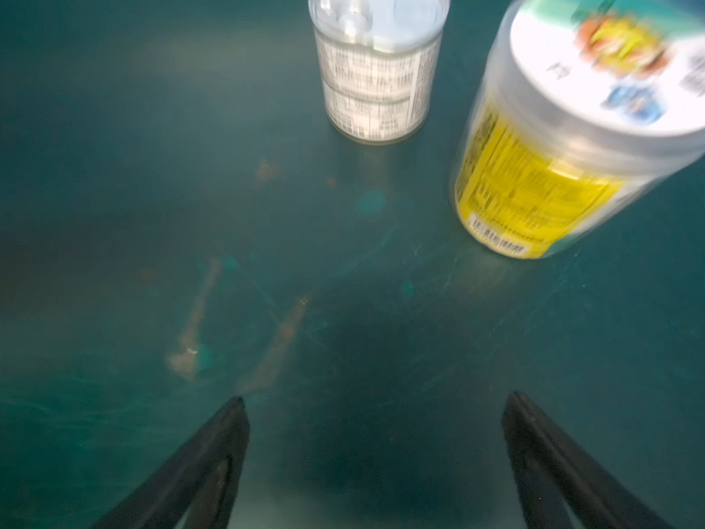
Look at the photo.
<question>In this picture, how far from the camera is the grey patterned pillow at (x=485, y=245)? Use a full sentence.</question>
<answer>I don't see the grey patterned pillow anywhere in the frame.</answer>
<question>I want to know how far the yellow-labelled jar at (x=587, y=137) is from the camera. Tell me briefly.</question>
<answer>3.8 inches.</answer>
<question>Find out if the spot at (x=406, y=42) is farther than 4 inches from the camera</question>
<answer>yep</answer>
